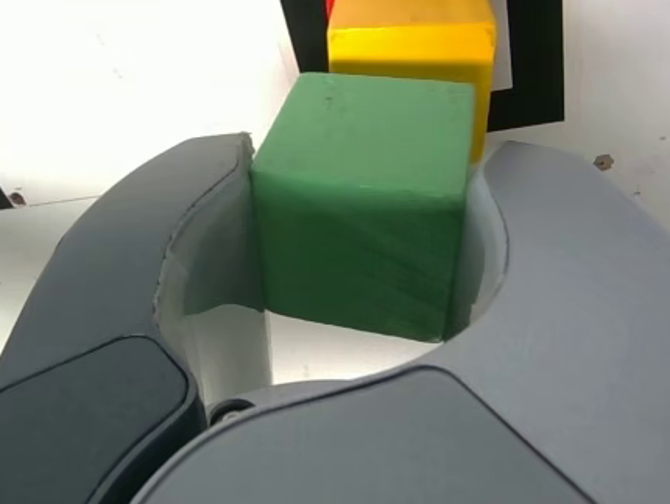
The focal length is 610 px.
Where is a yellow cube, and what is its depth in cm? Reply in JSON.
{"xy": [396, 25], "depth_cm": 14.4}
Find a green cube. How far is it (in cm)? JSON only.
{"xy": [362, 158], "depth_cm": 10.9}
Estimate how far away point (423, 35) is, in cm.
14.2
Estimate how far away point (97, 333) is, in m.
0.077
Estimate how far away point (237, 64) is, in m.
0.249
